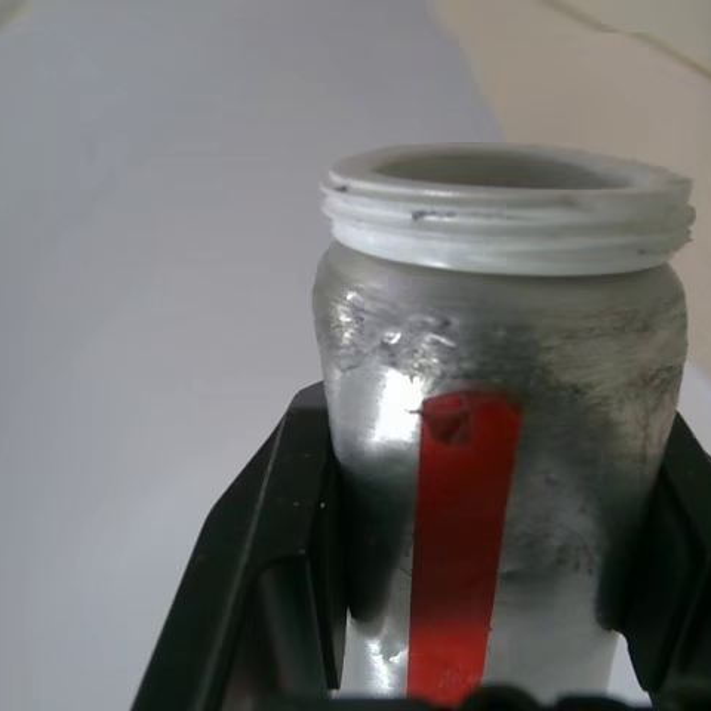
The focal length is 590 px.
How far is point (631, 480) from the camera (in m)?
0.063
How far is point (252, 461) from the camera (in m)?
0.070
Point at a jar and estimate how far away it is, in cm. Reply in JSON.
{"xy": [493, 446], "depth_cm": 5.8}
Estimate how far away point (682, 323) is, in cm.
6.3
